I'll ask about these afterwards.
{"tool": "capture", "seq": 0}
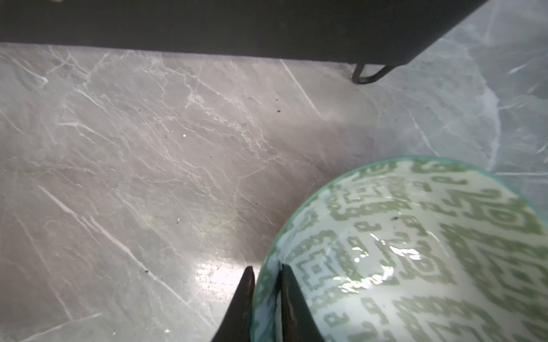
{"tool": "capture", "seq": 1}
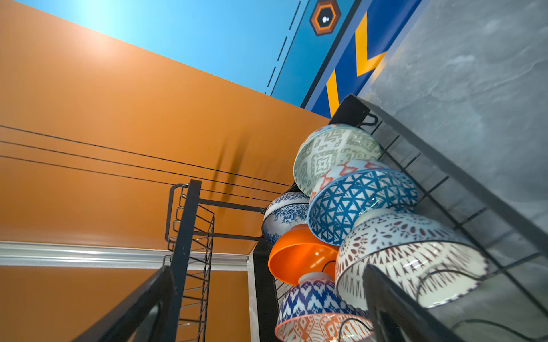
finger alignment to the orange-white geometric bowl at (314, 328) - right by 0.069 meters, down by 0.229 meters
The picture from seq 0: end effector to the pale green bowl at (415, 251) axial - 0.013 meters
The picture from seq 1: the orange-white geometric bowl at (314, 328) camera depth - 0.273 meters
